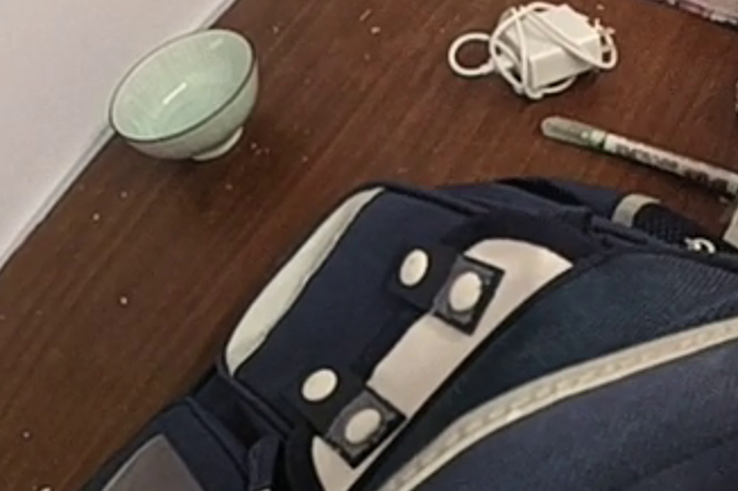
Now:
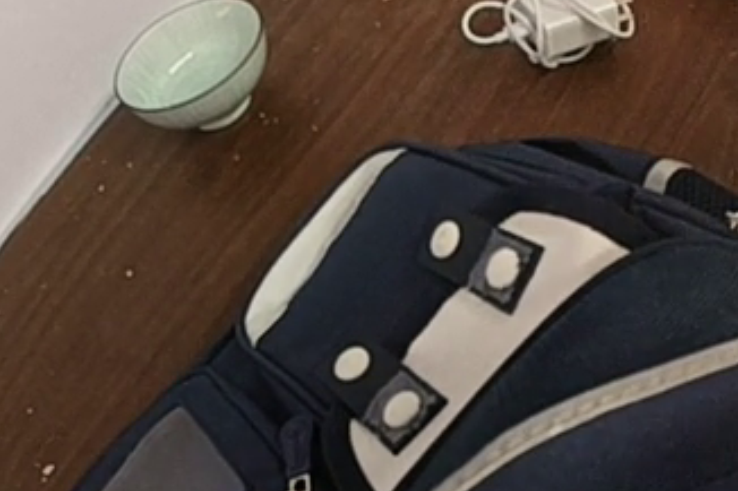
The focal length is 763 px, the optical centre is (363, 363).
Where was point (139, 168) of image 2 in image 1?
[133, 197]
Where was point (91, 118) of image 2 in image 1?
[87, 147]
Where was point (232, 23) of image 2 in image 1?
[224, 55]
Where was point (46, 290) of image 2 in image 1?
[42, 317]
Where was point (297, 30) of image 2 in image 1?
[288, 62]
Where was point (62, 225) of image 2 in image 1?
[57, 252]
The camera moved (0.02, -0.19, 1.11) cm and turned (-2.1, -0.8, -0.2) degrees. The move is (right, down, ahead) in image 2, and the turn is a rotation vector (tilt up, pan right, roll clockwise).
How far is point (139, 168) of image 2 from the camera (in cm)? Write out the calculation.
In image 1: (133, 197)
Lens distortion: too large to triangulate
Estimated depth ≈ 52.9 cm
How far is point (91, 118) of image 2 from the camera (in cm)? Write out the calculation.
In image 1: (87, 147)
Lens distortion: too large to triangulate
Estimated depth ≈ 57.7 cm
